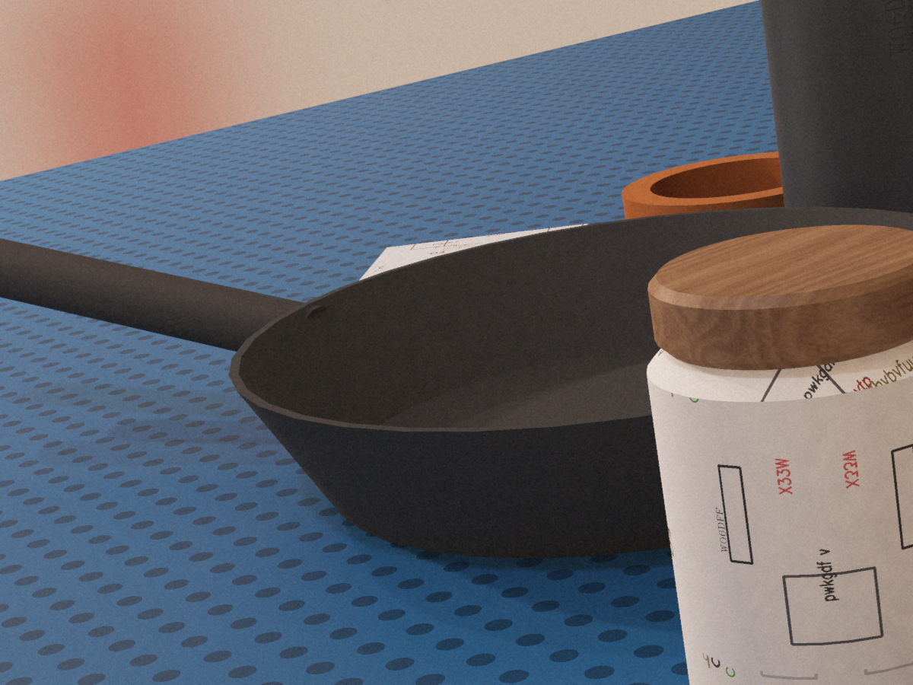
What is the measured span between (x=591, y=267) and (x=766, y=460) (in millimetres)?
341

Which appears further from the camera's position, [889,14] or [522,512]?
[889,14]

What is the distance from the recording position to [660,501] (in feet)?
1.759

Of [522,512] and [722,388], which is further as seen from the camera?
[522,512]

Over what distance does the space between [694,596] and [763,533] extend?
28 mm

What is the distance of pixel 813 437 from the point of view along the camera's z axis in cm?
39.8

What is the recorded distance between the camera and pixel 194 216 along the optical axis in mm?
1150

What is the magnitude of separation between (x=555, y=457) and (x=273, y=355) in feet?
0.529

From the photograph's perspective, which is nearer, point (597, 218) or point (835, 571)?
point (835, 571)

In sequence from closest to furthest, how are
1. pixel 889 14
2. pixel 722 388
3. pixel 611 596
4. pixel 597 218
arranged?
pixel 722 388, pixel 611 596, pixel 889 14, pixel 597 218

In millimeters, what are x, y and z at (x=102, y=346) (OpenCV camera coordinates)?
(-152, 2, 878)

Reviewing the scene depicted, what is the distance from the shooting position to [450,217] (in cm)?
103.2

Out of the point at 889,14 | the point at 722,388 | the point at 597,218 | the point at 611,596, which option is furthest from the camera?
the point at 597,218

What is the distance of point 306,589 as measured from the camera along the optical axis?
56.1 cm

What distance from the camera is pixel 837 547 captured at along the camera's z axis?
403 mm

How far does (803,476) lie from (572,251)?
34.6cm

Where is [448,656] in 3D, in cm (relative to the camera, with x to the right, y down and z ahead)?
(-0.2, 7.7, 50.2)

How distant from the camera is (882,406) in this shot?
1.304 feet

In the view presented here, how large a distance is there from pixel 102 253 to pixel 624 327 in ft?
1.428

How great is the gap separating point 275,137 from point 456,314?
695 millimetres

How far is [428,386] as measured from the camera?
0.709 metres

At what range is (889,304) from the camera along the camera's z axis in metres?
0.397

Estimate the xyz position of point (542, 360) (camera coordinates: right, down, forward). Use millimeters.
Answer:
(31, 6, 728)
